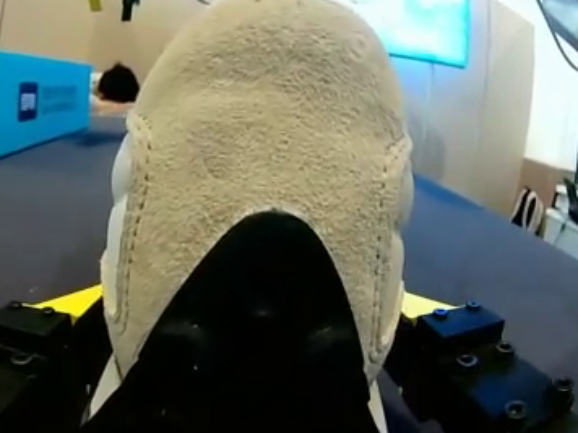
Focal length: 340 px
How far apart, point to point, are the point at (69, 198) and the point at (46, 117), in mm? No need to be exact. 292 mm.
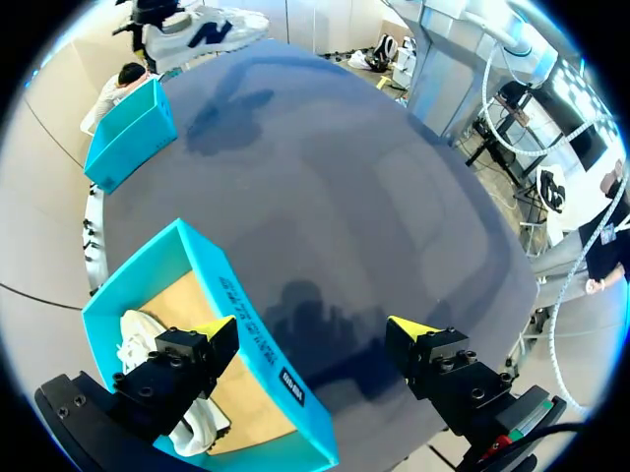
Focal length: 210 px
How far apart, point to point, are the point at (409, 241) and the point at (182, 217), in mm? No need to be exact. 468 mm.
